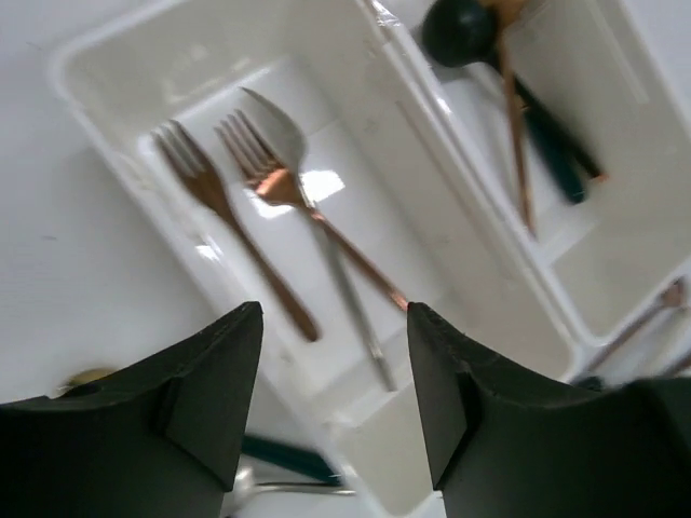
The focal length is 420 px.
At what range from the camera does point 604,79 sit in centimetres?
27.0

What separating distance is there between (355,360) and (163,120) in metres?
0.20

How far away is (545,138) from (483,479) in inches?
11.89

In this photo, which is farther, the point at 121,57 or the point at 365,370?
the point at 365,370

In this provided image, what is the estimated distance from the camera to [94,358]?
259 mm

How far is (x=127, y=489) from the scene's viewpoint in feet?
0.21

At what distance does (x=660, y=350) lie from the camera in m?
0.36

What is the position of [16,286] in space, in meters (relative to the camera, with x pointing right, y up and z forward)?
(-0.198, -0.013, 0.249)

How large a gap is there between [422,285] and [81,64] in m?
0.23

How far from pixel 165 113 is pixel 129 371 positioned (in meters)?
0.21

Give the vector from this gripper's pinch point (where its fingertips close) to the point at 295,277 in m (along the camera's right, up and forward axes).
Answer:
(-0.030, 0.008, 0.132)

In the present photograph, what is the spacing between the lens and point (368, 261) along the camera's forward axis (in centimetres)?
28.8

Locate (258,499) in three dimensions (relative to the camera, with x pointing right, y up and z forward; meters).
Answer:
(-0.061, -0.157, 0.282)

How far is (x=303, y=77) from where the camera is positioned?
28.2cm

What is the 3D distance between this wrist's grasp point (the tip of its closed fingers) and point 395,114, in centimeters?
13.2

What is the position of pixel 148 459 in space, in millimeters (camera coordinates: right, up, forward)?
(-32, -31, 67)

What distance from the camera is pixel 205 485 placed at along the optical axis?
0.09 m

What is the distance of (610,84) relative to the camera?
26.8cm

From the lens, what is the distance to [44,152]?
9.95 inches

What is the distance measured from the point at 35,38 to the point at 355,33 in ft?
0.64

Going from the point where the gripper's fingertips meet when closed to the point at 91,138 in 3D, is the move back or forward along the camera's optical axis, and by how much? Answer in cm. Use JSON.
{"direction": "forward", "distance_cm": 2.7}

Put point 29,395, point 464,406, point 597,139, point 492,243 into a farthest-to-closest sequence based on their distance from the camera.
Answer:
1. point 597,139
2. point 29,395
3. point 492,243
4. point 464,406

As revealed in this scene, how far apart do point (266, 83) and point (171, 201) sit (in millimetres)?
99

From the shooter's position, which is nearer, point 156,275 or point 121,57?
point 121,57

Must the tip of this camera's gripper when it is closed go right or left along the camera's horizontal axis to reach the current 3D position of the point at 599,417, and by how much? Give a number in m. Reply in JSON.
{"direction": "right", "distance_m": 0.030}

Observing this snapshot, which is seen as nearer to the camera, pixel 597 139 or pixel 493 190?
pixel 493 190

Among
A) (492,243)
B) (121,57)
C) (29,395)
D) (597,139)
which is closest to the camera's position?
(121,57)
